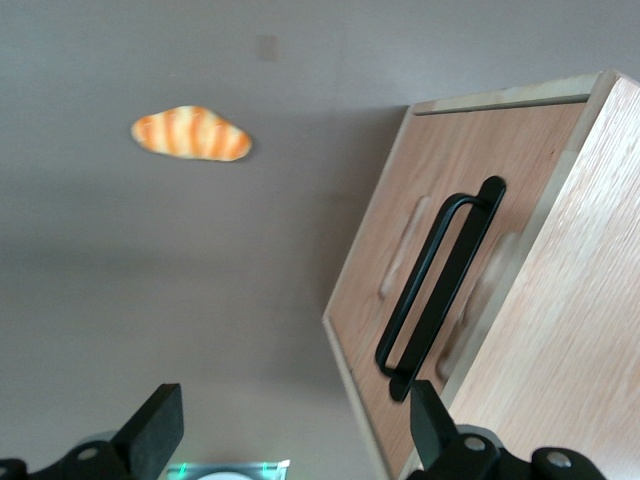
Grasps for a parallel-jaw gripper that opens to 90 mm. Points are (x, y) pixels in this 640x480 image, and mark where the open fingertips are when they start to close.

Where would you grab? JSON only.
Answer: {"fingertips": [[190, 166], [199, 97]]}

